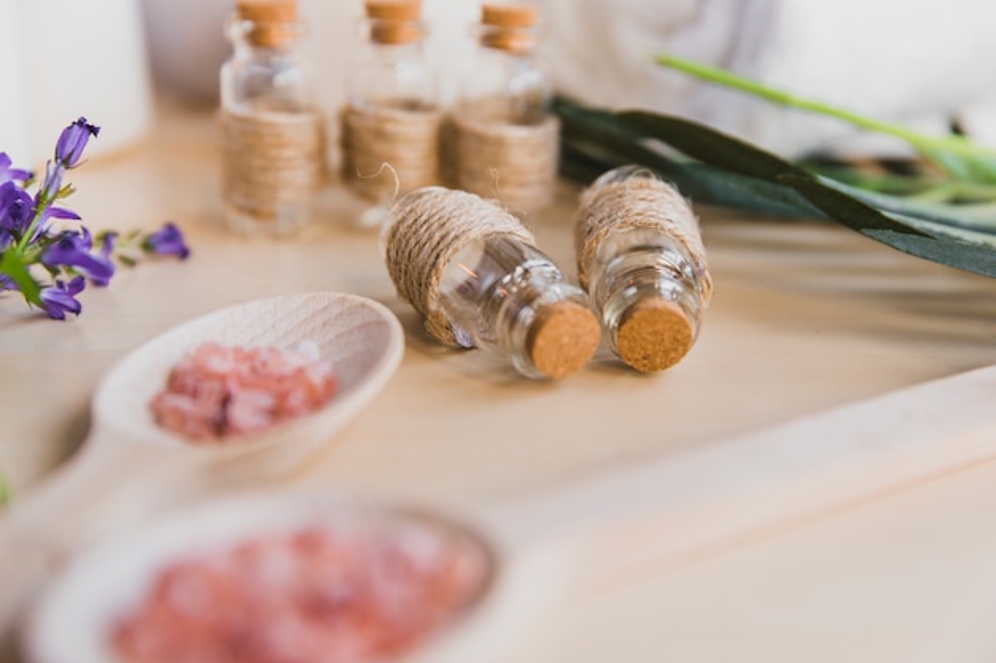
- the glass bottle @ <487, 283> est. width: 28 mm
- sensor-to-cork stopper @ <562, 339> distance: 325 mm
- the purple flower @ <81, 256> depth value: 338 mm
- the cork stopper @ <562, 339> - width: 15 mm
